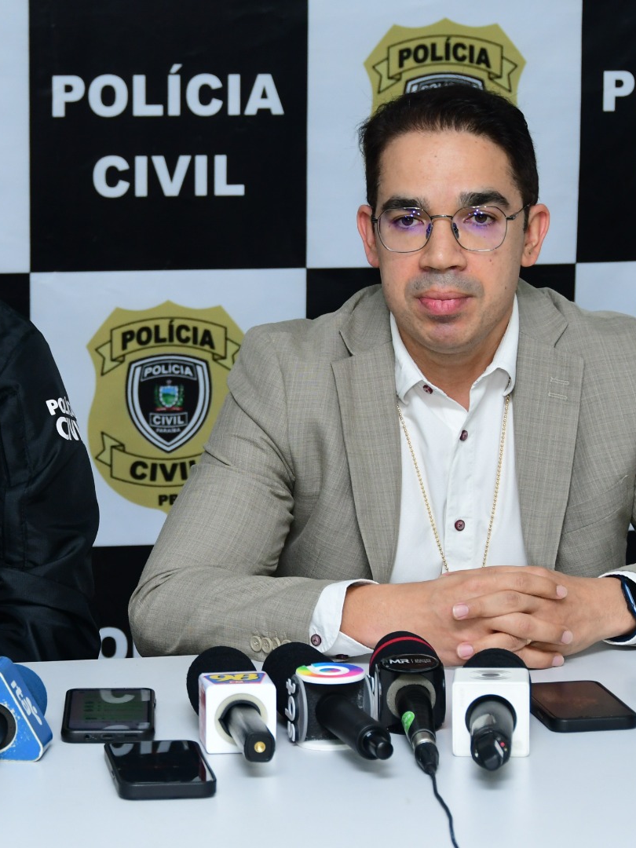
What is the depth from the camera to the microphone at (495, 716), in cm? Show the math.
Edges: (490, 648), (490, 770)
Real size across the line of sight ≈ 9.8 cm
Apparent size = 770 - 648 = 122 px
Focal length ≈ 3420 px
Depth = focal length × real size / apparent size = 3420 × 9.8 / 122 = 274.7 cm
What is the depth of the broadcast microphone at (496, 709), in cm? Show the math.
Edges: (493, 648), (492, 770)
Real size across the line of sight ≈ 9.8 cm
Apparent size = √((493 - 492)² + (770 - 648)²) = 122 px
Depth = focal length × real size / apparent size = 3420 × 9.8 / 122 = 274.7 cm
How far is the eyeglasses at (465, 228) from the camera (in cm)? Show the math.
Edges: (373, 220), (515, 218)
Real size across the line of sight ≈ 12.9 cm
Apparent size = √((515 - 373)² + (220 - 218)²) = 142 px
Depth = focal length × real size / apparent size = 3420 × 12.9 / 142 = 310.7 cm
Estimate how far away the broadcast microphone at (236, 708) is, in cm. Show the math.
Edges: (230, 647), (230, 752)
Real size across the line of sight ≈ 8.5 cm
Apparent size = 752 - 647 = 105 px
Depth = focal length × real size / apparent size = 3420 × 8.5 / 105 = 276.9 cm
